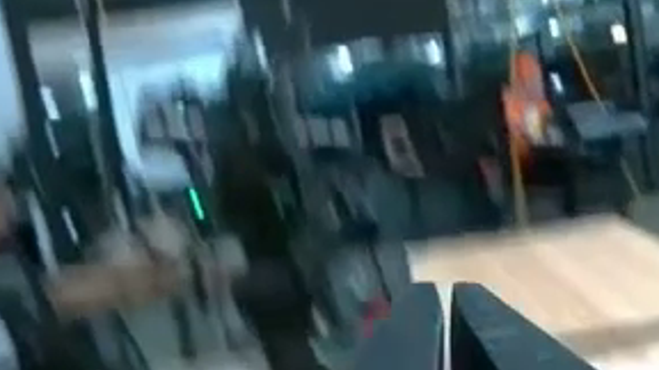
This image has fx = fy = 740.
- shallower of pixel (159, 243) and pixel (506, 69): pixel (159, 243)
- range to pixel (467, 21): 4.88 metres
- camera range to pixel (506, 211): 4.78 metres
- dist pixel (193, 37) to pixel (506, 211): 2.27 metres
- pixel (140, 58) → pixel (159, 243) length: 2.86 metres
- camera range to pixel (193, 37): 4.72 metres
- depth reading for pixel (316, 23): 4.79 metres
